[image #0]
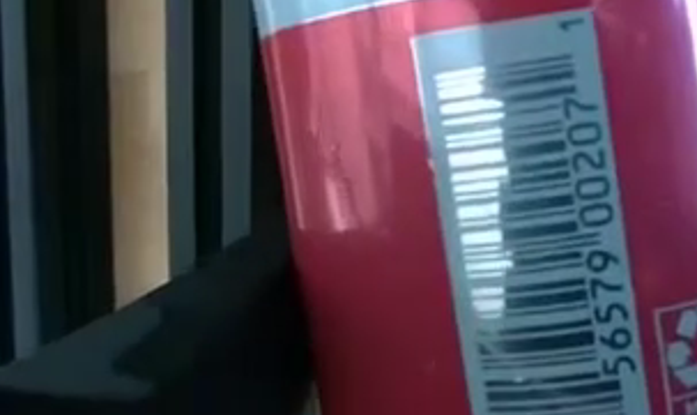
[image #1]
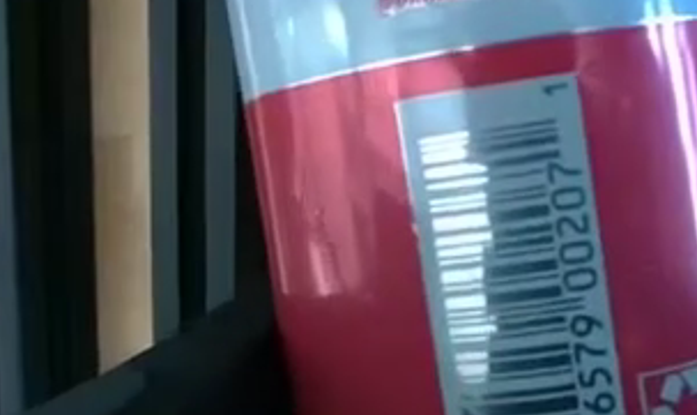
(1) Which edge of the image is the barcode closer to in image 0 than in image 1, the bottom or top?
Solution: top
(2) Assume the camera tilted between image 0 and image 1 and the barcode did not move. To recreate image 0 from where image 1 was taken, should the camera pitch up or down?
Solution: down
